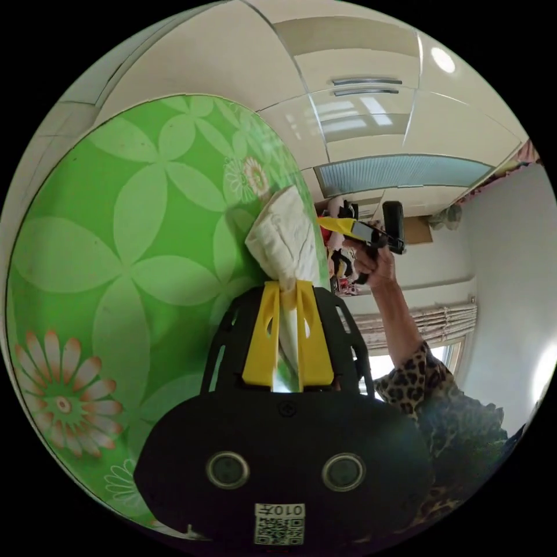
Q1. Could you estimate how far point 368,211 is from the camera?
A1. 169.3 centimeters

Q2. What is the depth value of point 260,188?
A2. 22.4 centimeters

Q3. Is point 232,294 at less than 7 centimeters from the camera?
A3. No

